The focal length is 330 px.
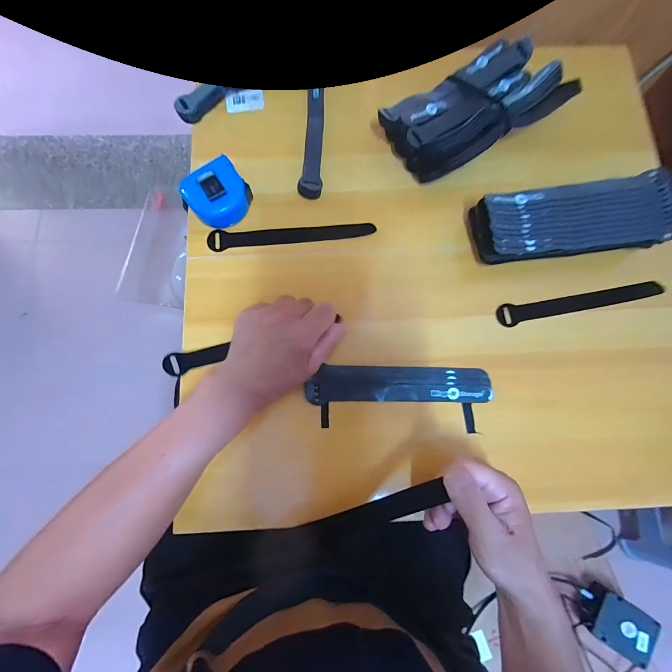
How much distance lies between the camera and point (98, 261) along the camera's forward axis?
110.4 cm

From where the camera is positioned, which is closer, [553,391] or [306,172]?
[306,172]

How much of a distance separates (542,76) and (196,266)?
0.458m

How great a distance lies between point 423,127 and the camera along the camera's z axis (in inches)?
14.73

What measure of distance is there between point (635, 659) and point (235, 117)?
3.168 ft

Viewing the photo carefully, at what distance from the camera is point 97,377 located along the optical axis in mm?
1305

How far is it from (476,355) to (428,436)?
1.071 feet

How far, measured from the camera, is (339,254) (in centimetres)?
41.4

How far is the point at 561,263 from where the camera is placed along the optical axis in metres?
0.456

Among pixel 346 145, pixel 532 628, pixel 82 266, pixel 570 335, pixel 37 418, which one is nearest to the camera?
pixel 532 628

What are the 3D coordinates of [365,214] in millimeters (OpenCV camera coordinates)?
(37, -152, 410)

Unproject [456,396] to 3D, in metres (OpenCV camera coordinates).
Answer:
(0.131, 0.066, 0.357)

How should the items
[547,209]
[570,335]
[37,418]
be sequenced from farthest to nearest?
1. [37,418]
2. [570,335]
3. [547,209]

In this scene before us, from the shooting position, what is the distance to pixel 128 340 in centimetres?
127.9

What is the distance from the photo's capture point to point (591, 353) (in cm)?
51.0

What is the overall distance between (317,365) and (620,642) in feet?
2.129

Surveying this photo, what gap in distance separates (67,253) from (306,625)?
1.224m

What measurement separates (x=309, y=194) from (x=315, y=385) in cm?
22.9

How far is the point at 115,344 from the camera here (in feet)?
4.169

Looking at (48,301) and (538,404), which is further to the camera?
(48,301)

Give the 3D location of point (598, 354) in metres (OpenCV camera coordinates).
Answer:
(0.401, 0.028, 0.501)

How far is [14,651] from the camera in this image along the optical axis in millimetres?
206

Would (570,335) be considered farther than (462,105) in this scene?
Yes
